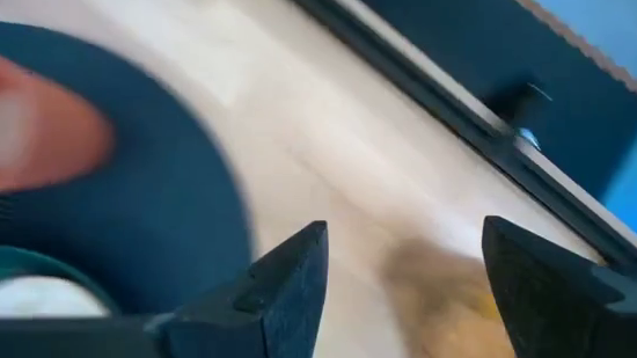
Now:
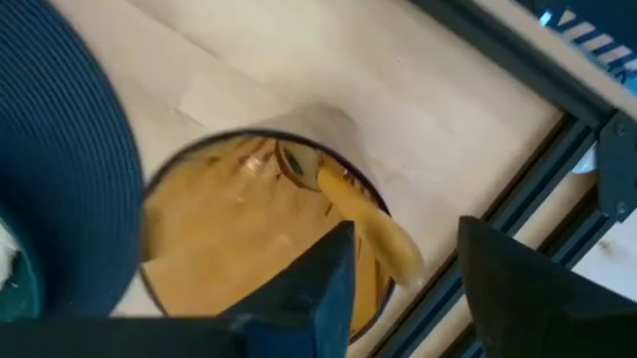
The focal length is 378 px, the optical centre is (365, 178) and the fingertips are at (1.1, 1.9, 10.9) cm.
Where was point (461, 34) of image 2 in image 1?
[535, 195]
